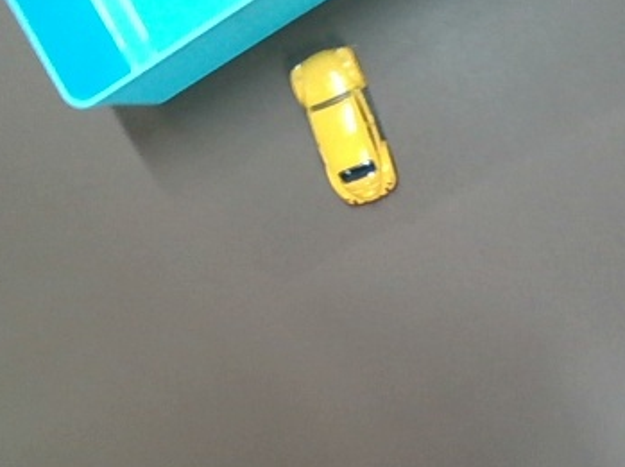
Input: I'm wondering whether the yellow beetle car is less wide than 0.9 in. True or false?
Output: False
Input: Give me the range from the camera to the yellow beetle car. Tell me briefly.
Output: Roughly 18.3 in from the viewpoint.
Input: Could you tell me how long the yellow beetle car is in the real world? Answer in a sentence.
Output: It's 4.1 in long.
